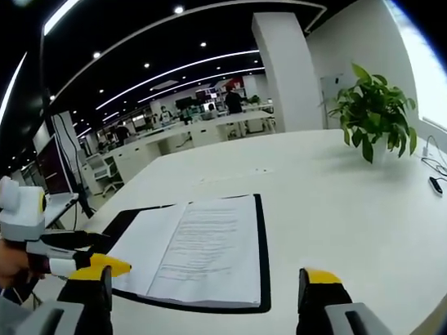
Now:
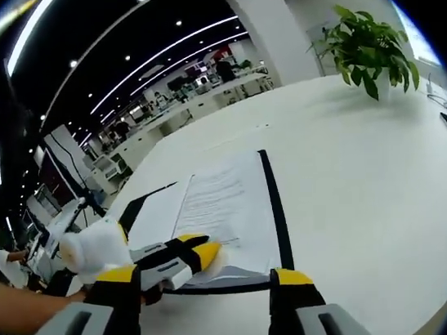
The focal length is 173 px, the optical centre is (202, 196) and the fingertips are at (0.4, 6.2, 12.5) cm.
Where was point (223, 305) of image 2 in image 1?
[203, 322]
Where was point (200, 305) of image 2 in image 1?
[181, 319]
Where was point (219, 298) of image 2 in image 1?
[200, 316]
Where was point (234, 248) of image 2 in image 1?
[220, 277]
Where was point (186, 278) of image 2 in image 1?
[171, 294]
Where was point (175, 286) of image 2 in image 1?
[158, 299]
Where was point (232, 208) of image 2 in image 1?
[222, 242]
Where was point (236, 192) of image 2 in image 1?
[228, 229]
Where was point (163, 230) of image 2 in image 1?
[154, 246]
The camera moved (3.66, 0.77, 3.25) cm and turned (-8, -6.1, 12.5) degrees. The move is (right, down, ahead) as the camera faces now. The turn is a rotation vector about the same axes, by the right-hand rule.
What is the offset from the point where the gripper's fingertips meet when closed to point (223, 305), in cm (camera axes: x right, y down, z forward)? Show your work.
In image 1: (203, 322)
Lens distortion: too large to triangulate
Depth by eye ≈ 18.2 cm
Right of the camera ≈ 2.6 cm
Down from the camera ≈ 13.5 cm
Offset = (right, down, depth) − fingertips = (2.6, 13.5, 18.2) − (0.4, 6.2, 12.5) = (2.2, 7.3, 5.7) cm
Between the fingers? no
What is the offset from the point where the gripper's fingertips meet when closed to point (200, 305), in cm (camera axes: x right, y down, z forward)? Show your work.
In image 1: (181, 319)
Lens distortion: too large to triangulate
Depth by eye ≈ 19.6 cm
Right of the camera ≈ -0.2 cm
Down from the camera ≈ 14.5 cm
Offset = (right, down, depth) − fingertips = (-0.2, 14.5, 19.6) − (0.4, 6.2, 12.5) = (-0.6, 8.3, 7.1) cm
Between the fingers? no
